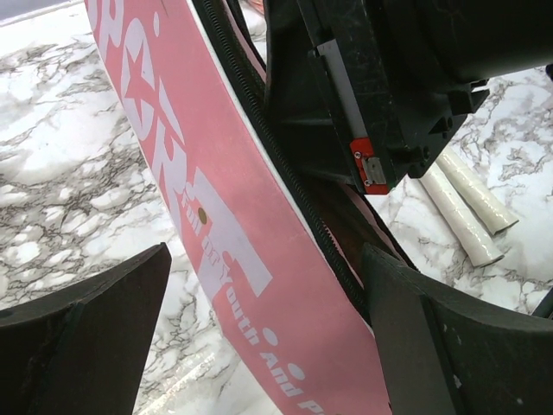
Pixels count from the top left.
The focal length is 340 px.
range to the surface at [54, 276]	31.5 centimeters
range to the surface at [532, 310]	34.3 centimeters
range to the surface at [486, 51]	7.8 centimeters
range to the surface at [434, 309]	8.3 centimeters
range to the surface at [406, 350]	9.9 centimeters
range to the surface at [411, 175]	10.7 centimeters
